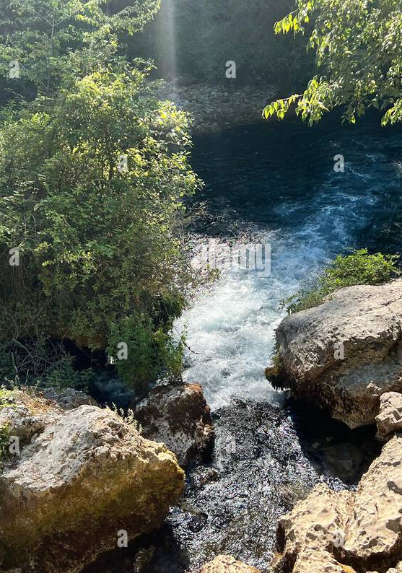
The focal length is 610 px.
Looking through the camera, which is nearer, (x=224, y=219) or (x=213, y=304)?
(x=213, y=304)

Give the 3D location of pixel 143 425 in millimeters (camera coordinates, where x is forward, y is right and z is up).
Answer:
(9706, -911, -2211)

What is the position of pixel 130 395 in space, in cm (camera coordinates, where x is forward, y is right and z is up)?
(1106, -126, -198)

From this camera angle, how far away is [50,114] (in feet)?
41.7

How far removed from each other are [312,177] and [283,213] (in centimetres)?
267

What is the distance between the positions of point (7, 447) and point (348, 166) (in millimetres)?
15094

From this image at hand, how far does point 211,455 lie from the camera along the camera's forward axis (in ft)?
31.4

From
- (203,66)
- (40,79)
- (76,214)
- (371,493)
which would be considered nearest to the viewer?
(371,493)

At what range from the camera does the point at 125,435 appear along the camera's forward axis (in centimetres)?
789

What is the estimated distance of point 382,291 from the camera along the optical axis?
34.8 ft

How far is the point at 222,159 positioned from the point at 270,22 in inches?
359

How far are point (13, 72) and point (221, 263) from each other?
7336 millimetres

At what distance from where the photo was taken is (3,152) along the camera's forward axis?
12129 mm

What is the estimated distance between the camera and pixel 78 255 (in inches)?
417

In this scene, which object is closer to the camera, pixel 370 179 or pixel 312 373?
pixel 312 373

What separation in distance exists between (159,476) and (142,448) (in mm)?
450

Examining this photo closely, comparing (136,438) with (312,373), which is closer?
(136,438)

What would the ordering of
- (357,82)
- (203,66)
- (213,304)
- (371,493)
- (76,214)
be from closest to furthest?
(371,493) < (357,82) < (76,214) < (213,304) < (203,66)

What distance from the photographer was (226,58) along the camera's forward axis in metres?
27.7

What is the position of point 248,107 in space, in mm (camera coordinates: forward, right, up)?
(25977, 2057, 7648)

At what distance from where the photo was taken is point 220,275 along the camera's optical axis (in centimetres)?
1462

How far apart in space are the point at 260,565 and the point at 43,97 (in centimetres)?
1130

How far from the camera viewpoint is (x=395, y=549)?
673 cm
